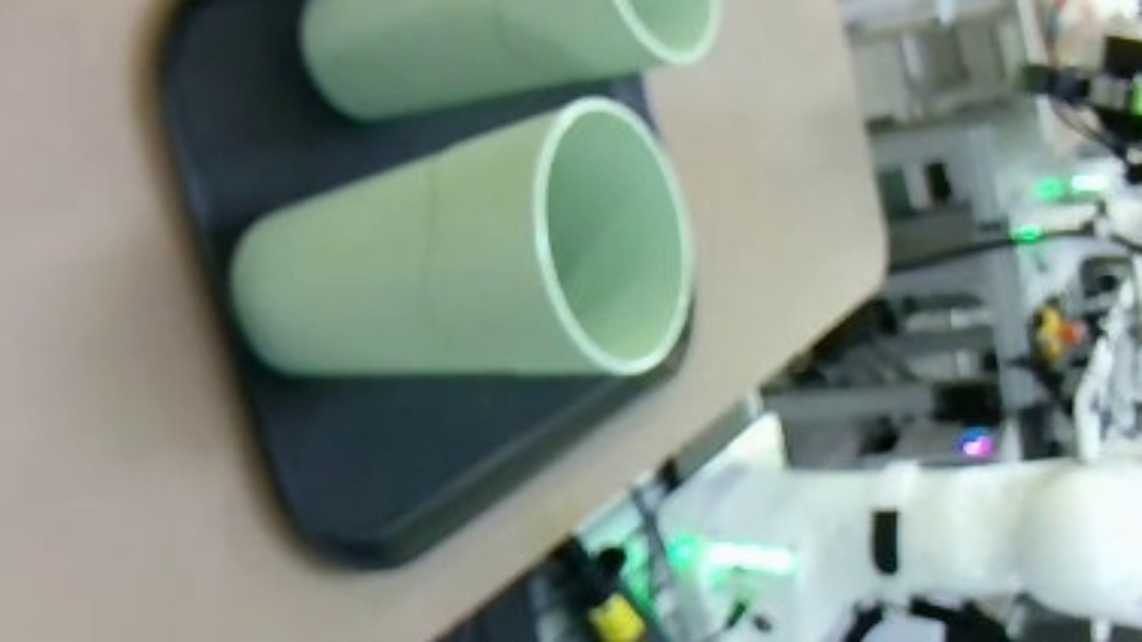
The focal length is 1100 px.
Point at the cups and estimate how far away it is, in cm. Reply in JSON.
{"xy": [474, 255], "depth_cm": 32.2}
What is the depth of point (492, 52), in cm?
39.5
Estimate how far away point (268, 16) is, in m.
0.431
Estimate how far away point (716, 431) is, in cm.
100.1
